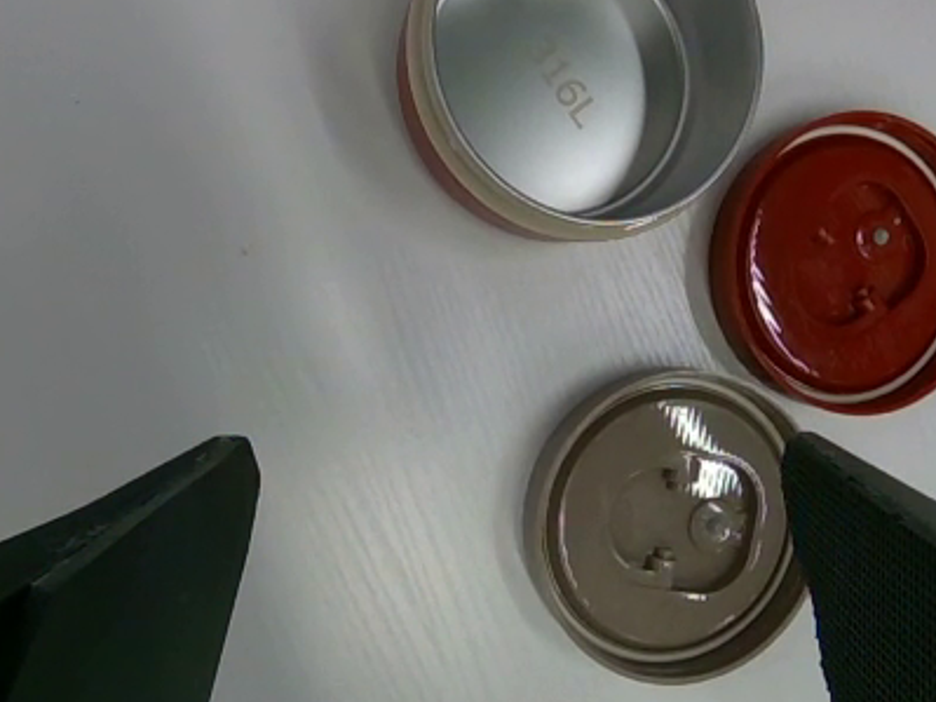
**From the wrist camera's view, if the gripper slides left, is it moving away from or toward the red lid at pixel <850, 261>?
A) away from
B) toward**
A) away from

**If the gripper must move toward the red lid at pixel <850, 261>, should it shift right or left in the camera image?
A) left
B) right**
B) right

